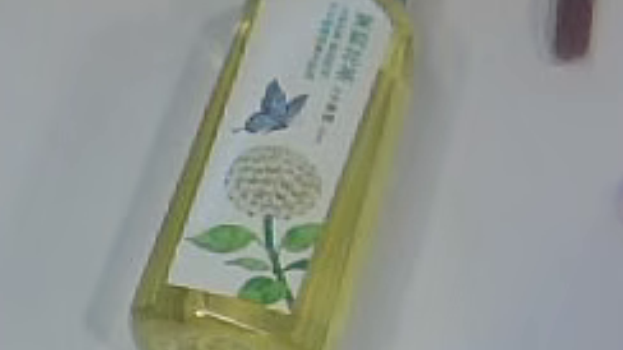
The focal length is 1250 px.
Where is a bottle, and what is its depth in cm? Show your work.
Location: (243, 300)
Endpoints: (215, 88), (390, 152)
Apparent size = sqrt((390 - 215)^2 + (152 - 88)^2) = 186 px
True size: about 5.9 cm
Depth = focal length * true size / apparent size = 1250 * 5.9 / 186 = 39.7 cm
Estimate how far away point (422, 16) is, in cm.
49.0
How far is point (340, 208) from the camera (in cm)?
38.9
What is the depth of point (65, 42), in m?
0.46
